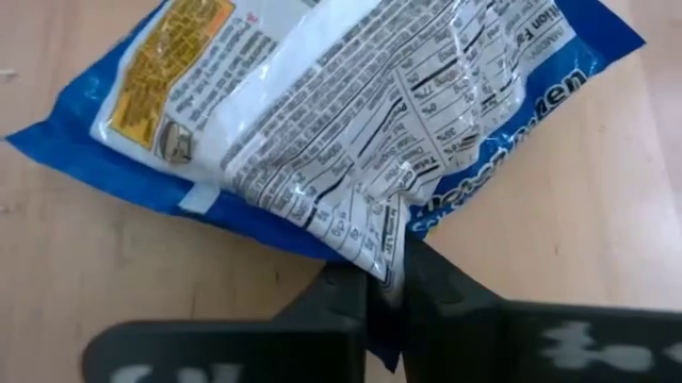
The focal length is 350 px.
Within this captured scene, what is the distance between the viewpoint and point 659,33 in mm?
175

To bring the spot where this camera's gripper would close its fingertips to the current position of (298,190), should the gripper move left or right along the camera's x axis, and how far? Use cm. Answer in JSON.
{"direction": "left", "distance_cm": 2.0}

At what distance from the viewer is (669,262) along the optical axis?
147 mm

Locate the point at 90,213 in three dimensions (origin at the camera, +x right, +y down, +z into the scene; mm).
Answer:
(-71, 6, 98)

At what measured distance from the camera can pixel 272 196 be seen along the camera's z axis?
81 millimetres

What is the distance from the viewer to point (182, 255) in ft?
0.332

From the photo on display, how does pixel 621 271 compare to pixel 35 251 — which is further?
pixel 621 271

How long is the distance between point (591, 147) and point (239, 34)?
5.93 inches

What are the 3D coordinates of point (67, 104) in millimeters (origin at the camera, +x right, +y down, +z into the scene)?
(-66, -21, 83)

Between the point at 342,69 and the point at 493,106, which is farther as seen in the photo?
the point at 493,106

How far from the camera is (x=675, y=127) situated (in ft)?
0.539

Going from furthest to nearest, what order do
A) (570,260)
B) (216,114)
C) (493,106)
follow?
(570,260) > (493,106) > (216,114)

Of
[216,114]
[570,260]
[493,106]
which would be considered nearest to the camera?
[216,114]

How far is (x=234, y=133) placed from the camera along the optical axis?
80 millimetres

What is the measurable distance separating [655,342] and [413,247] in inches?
2.24

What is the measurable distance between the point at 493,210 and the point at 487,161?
0.028m

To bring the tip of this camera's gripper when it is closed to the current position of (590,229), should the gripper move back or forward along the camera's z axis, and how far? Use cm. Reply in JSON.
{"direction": "forward", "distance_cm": 3.1}

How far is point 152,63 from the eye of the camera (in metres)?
0.080

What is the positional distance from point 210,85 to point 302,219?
0.123ft

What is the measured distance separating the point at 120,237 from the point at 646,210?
0.666ft

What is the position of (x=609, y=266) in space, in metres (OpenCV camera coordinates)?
(0.109, 0.030, 0.139)

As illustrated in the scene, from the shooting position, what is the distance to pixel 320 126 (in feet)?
0.270

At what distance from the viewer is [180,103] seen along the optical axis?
0.262 ft

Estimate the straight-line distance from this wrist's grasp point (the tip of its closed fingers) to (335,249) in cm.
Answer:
3.0

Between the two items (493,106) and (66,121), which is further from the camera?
(493,106)

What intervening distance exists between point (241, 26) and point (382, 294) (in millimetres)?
72

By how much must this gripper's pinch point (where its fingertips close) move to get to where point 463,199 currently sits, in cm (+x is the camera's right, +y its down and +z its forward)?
(2.9, -1.6, 0.2)
